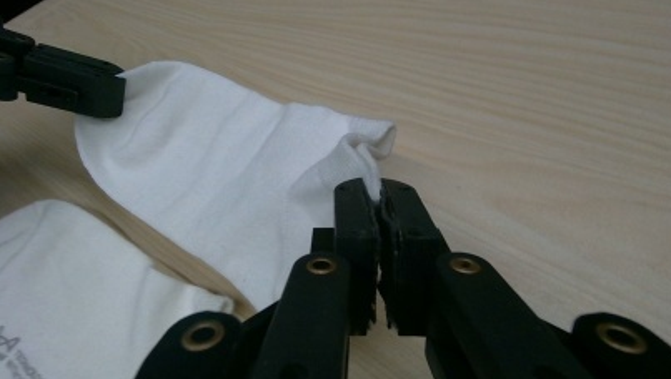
> From the camera's point of view, which is nearer: the surface at [352, 57] or the surface at [67, 68]? Tell me briefly.
The surface at [67, 68] is the nearer one.
> Give the depth of the surface at [99, 78] relative to the camera. I need it in mm. No need to be exact. Tell me briefly.
It's roughly 177 millimetres from the lens.
> Work out whether the surface at [258, 333] or the surface at [601, 82] is the more distant one. Tell me briefly.
That's the surface at [601, 82].
> the depth at the surface at [318, 147]? I need it in mm. No need to be exact. Tell me briefly.
Looks like 162 millimetres.
> How far does the surface at [25, 344] sit from the surface at [67, 68]? I need it in mm. No need to be exact. Tell me briefly.
Straight line: 128 millimetres.
> How much distance separates the camera from the surface at [25, 344]? I need it in mm. No need to be exact. Tell me briefly.
163 millimetres or so.
> Between the surface at [318, 147] and the surface at [258, 333], what's the distance? I need it in mm. No need to be exact. Tell me briefly.
That's roughly 108 millimetres.
